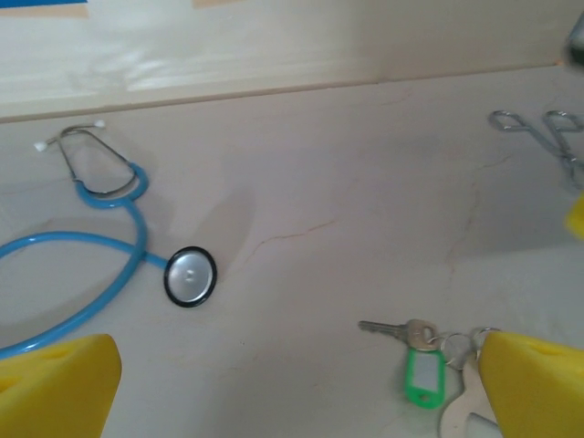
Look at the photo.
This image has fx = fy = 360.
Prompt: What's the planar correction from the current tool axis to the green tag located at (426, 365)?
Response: In the gripper frame, pointing the fingers straight at the green tag located at (426, 365) calls for a shift of 83mm right and 110mm down.

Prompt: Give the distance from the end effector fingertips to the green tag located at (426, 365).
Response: Estimated at 167mm.

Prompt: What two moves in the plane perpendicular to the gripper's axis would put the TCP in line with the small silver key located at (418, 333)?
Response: Aligning the claw with the small silver key located at (418, 333) in gripper coordinates takes 84mm right and 106mm down.

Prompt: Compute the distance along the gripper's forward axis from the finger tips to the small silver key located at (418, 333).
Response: The small silver key located at (418, 333) is 119mm ahead.

